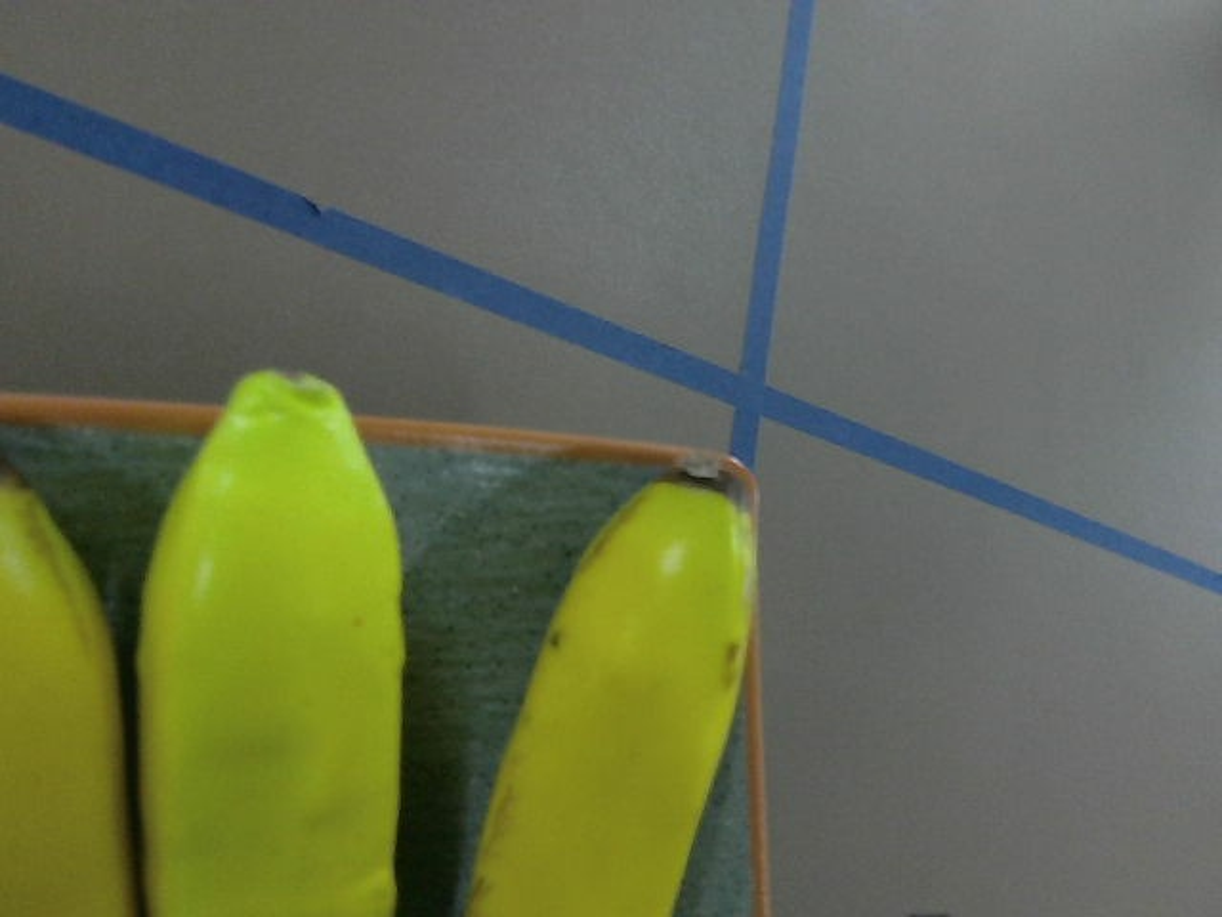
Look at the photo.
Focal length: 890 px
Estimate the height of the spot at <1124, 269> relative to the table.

Approximately 0.0 centimetres.

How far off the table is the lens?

Approximately 20.2 centimetres.

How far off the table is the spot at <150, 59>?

Approximately 0.0 centimetres.

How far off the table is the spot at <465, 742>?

Approximately 6.4 centimetres.

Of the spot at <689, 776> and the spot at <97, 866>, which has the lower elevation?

The spot at <97, 866>.

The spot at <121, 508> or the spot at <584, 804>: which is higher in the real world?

The spot at <584, 804>.

